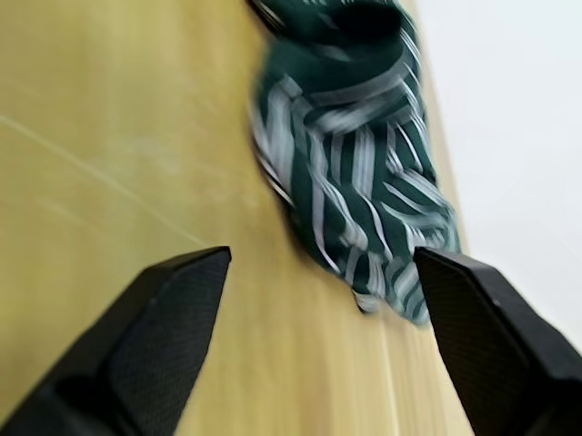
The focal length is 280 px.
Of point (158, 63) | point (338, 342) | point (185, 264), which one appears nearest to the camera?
point (185, 264)

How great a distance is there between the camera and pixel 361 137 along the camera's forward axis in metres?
0.243

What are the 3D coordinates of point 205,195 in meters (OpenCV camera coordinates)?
(-0.049, -0.021, 0.155)

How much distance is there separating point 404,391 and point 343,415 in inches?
4.62

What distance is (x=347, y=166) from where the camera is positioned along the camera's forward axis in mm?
236

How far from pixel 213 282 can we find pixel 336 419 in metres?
0.180

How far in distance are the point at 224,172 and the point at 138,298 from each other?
4.70 inches

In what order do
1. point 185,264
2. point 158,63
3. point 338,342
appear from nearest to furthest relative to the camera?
point 185,264, point 158,63, point 338,342

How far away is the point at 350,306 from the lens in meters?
0.247

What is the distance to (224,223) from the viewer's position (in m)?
0.160

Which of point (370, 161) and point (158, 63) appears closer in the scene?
point (158, 63)

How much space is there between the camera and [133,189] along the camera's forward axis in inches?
5.04

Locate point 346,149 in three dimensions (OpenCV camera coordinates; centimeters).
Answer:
(4.6, -7.2, 23.8)

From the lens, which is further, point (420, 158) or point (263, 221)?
point (420, 158)

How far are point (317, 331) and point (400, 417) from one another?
0.532 ft

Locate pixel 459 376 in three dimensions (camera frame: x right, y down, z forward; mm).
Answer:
(43, 37, 72)

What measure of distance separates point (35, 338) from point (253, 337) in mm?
97

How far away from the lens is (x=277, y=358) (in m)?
0.173

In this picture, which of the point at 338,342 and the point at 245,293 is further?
the point at 338,342

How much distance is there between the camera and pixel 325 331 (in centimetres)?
21.4

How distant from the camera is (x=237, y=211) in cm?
16.9

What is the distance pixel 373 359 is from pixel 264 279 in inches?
6.11

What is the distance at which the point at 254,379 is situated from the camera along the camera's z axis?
157mm
